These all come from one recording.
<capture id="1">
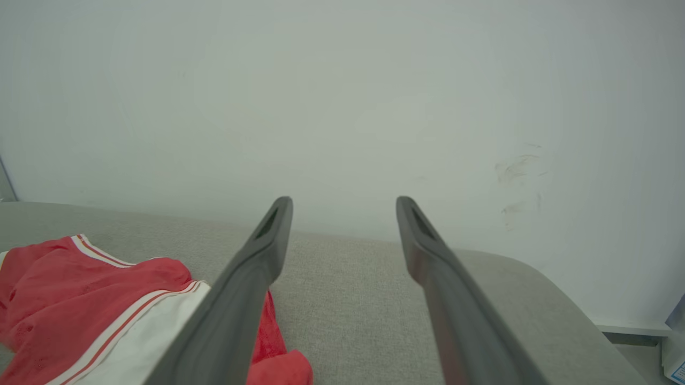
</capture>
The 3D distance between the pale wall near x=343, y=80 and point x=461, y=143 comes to twenty-eight centimetres.
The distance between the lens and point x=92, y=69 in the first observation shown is fifty-eight centimetres.
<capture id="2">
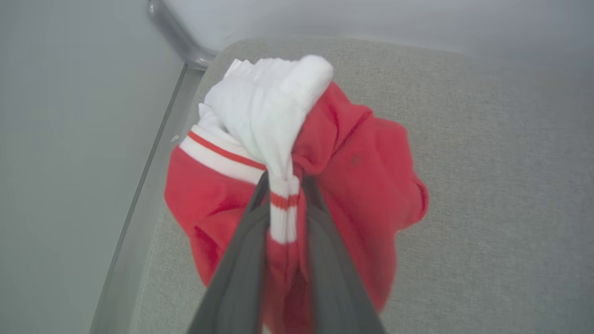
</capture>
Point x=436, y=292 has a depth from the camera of twenty centimetres.
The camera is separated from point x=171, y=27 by fifty-one centimetres.
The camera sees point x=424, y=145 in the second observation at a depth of twenty-four centimetres.
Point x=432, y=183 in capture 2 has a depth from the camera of twenty-three centimetres.
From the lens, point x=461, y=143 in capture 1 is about fifty-four centimetres away.
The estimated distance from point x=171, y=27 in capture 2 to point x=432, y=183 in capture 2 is sixty-one centimetres.
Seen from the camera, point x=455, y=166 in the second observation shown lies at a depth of twenty-three centimetres.
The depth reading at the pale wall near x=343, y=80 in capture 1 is fifty-three centimetres.
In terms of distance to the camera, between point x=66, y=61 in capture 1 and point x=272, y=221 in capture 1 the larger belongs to point x=66, y=61 in capture 1.
